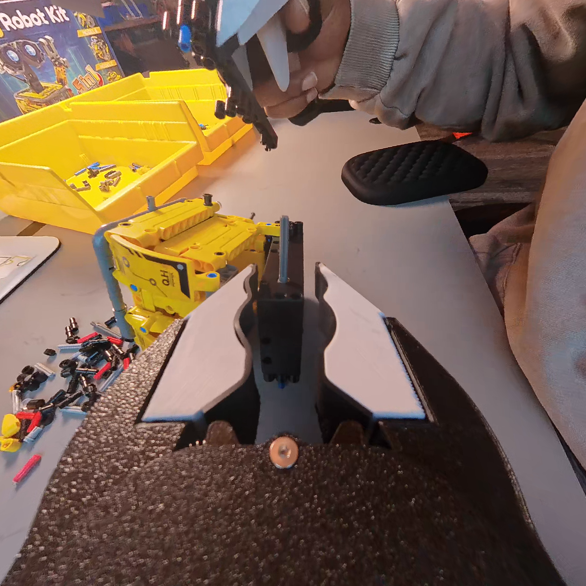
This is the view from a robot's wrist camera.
How far into the scene is the beam at pixel (248, 103), counting from the camera? Around 160 mm.
Check whether the distance from the camera to the surface at (39, 446) is below 400 mm. Return a boolean. True
How far back from the lens is the surface at (148, 89)? Around 582 mm.
How far away from the viewer does the surface at (513, 170) sit? Around 1603 mm.
From this vantage point, how far off is the grey axle at pixel (284, 254)? Around 135 mm.
is the surface at (351, 36) more distant from the lens than the surface at (283, 409)
Return a boolean. True
